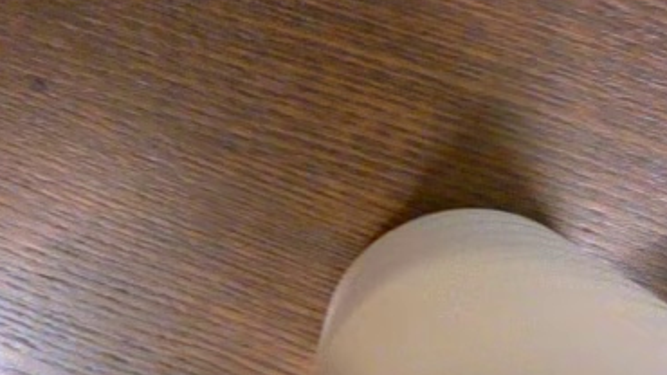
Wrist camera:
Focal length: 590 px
the surface at (334, 134) camera depth (cm) = 11.7
the surface at (283, 325) z distance from camera (cm) = 13.1
the surface at (294, 177) distance from viewpoint (cm) = 12.0
the surface at (217, 125) camera range (cm) = 11.7
the surface at (204, 273) z-depth (cm) = 12.7
distance from camera to the surface at (312, 73) (cm) = 11.3
true distance the surface at (163, 101) to the surface at (204, 273) (cm) = 3.8
